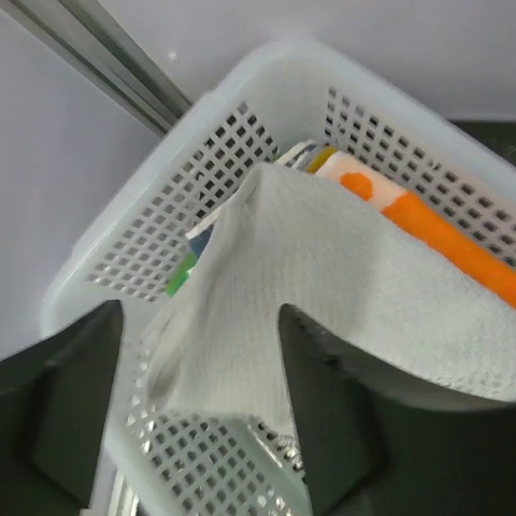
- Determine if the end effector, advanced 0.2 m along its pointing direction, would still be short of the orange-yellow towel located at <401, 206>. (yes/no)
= no
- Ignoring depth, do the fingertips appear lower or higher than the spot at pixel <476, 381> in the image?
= higher
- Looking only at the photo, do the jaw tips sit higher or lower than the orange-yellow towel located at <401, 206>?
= lower
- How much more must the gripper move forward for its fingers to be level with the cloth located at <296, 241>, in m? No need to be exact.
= 0.08
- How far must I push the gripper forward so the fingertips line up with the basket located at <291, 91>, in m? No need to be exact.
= 0.17
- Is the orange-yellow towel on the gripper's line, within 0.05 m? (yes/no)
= no
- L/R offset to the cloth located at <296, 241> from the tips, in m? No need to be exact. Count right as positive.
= 0.05
